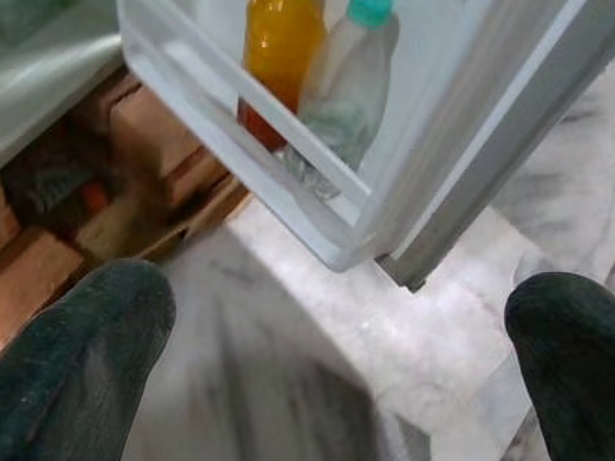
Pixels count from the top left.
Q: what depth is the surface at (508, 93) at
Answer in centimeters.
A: 34.8
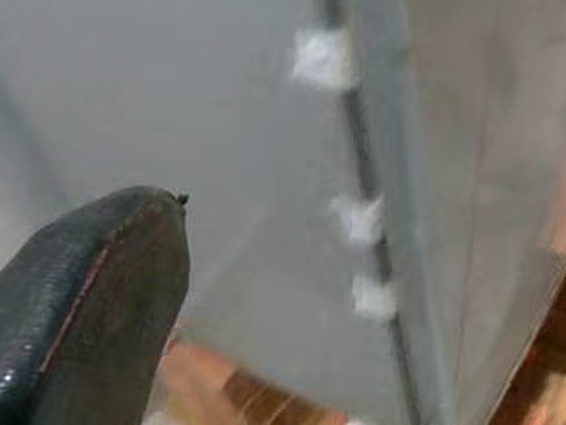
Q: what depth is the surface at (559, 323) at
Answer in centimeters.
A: 91.4
